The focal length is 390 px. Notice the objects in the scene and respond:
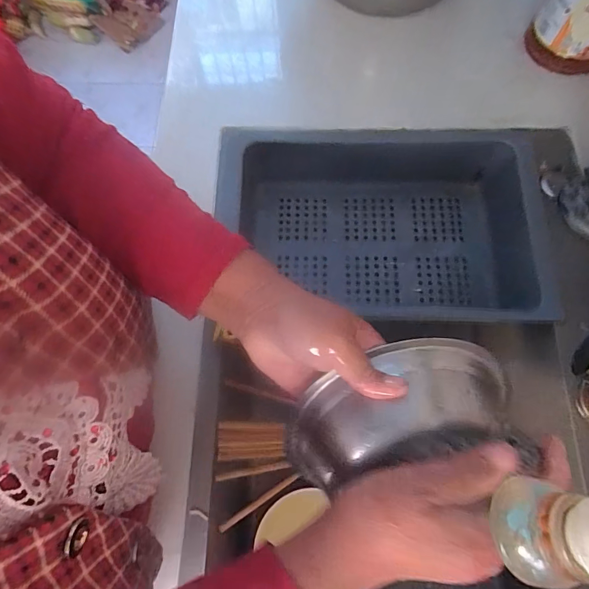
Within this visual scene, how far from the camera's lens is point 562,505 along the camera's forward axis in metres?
0.153

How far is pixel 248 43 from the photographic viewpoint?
0.768 m

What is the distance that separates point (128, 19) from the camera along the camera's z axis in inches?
62.22

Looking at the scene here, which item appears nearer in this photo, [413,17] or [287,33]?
[413,17]

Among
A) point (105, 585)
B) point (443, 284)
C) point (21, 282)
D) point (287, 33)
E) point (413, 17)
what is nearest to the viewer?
point (21, 282)

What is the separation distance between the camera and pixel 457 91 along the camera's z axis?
66.4 cm

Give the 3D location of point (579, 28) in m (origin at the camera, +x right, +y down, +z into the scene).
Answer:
(0.337, -0.315, 0.457)

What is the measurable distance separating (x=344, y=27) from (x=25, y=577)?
0.740 m

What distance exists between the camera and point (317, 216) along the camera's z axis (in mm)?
558

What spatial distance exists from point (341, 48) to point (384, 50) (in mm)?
84

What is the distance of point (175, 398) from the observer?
40.3 centimetres

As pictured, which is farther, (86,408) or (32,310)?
(86,408)

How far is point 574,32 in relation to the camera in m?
0.465

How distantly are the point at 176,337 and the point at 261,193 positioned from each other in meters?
0.270

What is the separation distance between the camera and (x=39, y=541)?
17.2 cm

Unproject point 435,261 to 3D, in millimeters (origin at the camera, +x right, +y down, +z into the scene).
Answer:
(191, -45, 524)

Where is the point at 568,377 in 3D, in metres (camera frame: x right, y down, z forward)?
(0.279, 0.084, 0.394)

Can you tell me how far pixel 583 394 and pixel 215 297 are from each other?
36.7 centimetres

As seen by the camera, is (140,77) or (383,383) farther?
(140,77)

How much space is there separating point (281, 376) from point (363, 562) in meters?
0.127

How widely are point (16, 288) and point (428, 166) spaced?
505 millimetres

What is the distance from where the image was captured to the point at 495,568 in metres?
0.204

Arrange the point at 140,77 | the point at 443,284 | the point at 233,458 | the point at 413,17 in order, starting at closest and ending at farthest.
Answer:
the point at 233,458 < the point at 443,284 < the point at 413,17 < the point at 140,77
